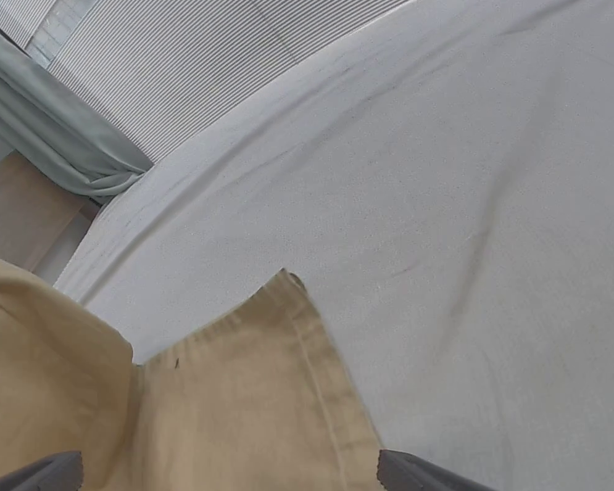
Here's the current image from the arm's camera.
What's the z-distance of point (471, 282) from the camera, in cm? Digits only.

18.5

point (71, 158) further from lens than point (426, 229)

Yes.

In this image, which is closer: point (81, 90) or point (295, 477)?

point (295, 477)

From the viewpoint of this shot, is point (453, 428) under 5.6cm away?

No.

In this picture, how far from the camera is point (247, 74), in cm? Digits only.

111.3

